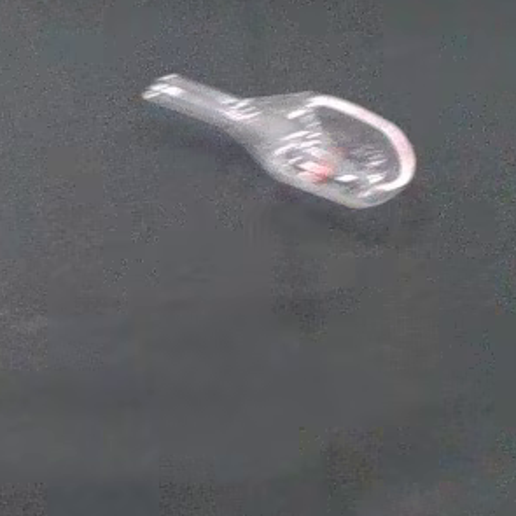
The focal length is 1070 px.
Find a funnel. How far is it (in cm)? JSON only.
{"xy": [305, 140], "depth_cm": 43.2}
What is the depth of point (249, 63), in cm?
46.4
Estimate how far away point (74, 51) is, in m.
0.453
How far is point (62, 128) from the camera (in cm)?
42.8
